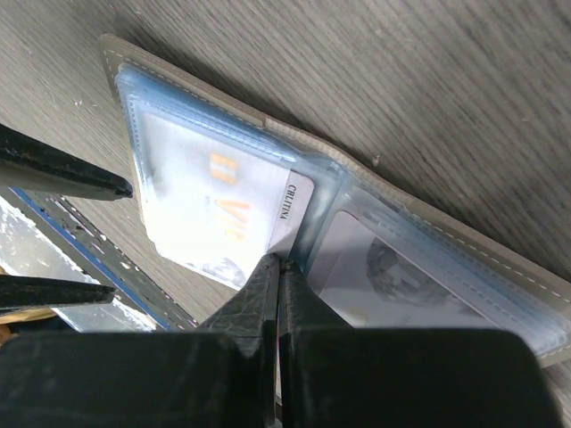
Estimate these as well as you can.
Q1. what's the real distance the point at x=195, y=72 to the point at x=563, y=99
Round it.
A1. About 9 cm.

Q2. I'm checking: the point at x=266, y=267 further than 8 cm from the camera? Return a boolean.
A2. True

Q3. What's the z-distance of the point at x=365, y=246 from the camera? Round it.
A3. About 10 cm.

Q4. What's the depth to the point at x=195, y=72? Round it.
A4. About 11 cm.

